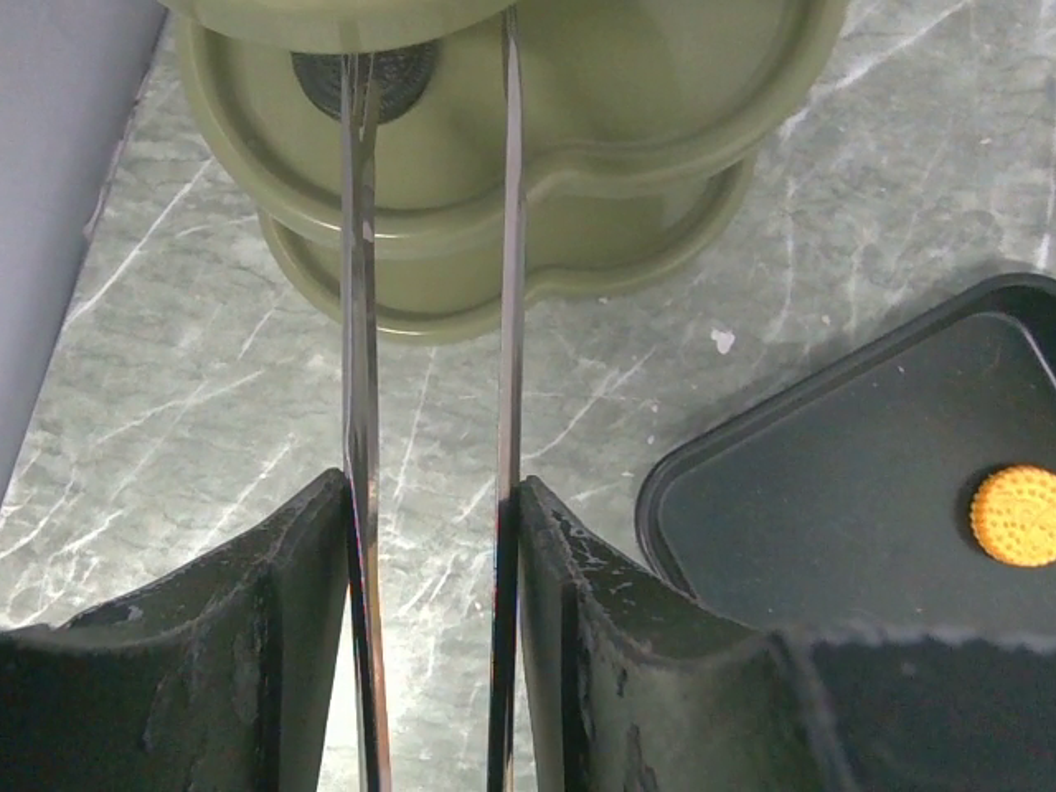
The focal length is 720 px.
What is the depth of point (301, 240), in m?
0.355
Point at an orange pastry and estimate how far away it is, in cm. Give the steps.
Pixel: (1027, 518)
Opposite edges: (1012, 565), (1037, 467)
Span in pixels = sqrt((1037 - 1012)^2 + (565 - 467)^2) = 101 px
True span: about 4.9 cm
Distance from the camera = focal length * true span / span in pixels = 720 * 4.9 / 101 = 34.9 cm
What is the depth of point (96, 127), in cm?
36.8
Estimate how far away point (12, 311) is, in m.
0.356
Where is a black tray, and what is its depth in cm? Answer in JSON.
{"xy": [802, 512], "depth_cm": 35.5}
